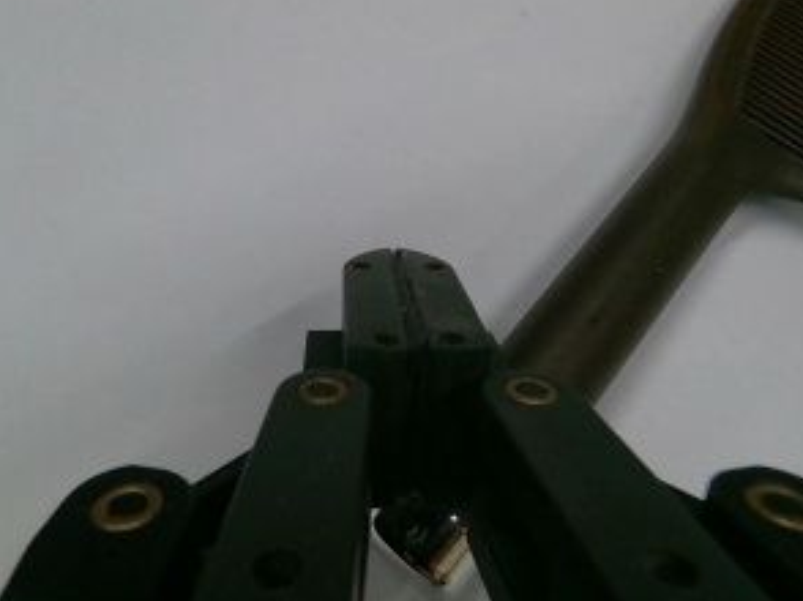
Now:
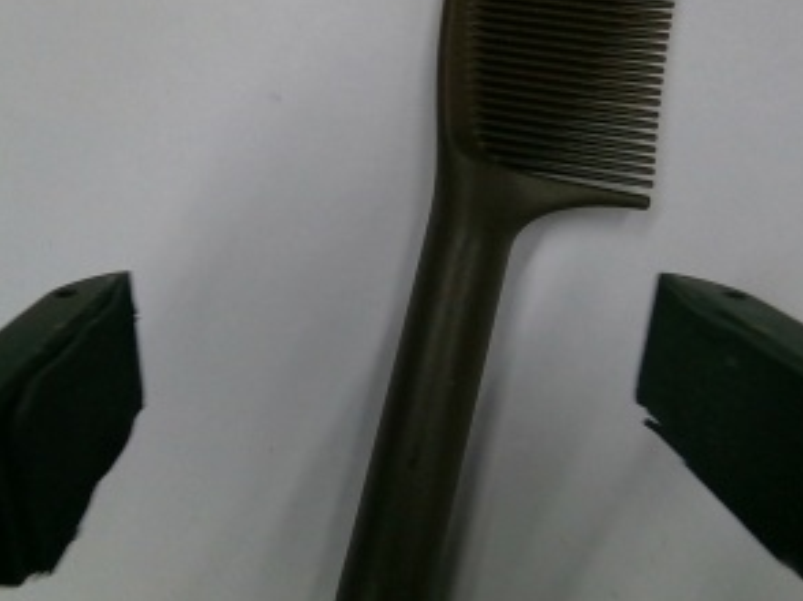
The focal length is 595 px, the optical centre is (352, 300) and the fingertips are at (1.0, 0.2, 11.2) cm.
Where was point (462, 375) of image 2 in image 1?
[656, 294]
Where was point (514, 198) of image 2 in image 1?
[761, 161]
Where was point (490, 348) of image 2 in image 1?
[680, 288]
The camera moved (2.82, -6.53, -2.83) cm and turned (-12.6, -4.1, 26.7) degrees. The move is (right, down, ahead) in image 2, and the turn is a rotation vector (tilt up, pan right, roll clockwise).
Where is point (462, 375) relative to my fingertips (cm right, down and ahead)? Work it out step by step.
Same point in image 1: (656, 294)
Lens distortion: small
Without the rotation = (656, 294) rotated by (12.6, 4.1, -26.7) degrees = (658, 0)
Shift in y = 0 - 375 = -375 px
Pixels from centre = 0 - 300 = -300 px
Depth = (focal length · move down - pixels from centre · move ahead) / shift = (595 · (-6.53) - (-300) · (-2.83)) / (-375) = (-3885.35 - 849) / (-375) = -4734.35 / (-375) = 12.6 cm
Right of the camera = (x - centre x) · depth / focal length = (462 - 352) · 12.6 / 595 = 2.3 cm
Down from the camera = (y - centre y) · depth / focal length = (375 - 300) · 12.6 / 595 = 1.6 cm
From the fingertips = (right, down, depth) - fingertips = (2.3, 1.6, 12.6) - (1.0, 0.2, 11.2) = (1.3, 1.4, 1.4) cm
Between the fingers? maybe
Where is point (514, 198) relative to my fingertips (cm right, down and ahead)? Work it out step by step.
Same point in image 1: (761, 161)
Lens distortion: small
Without the rotation = (761, 161) rotated by (12.6, 4.1, -26.7) degrees = (721, -213)
Shift in y = -213 - 198 = -411 px
Pixels from centre = -213 - 300 = -513 px
Depth = (focal length · move down - pixels from centre · move ahead) / shift = (595 · (-6.53) - (-513) · (-2.83)) / (-411) = (-3885.35 - 1451.79) / (-411) = -5337.14 / (-411) = 13.0 cm
Right of the camera = (x - centre x) · depth / focal length = (514 - 352) · 13.0 / 595 = 3.5 cm
Down from the camera = (y - centre y) · depth / focal length = (198 - 300) · 13.0 / 595 = -2.2 cm
From the fingertips = (right, down, depth) - fingertips = (3.5, -2.2, 13.0) - (1.0, 0.2, 11.2) = (2.5, -2.4, 1.8) cm
Between the fingers? no
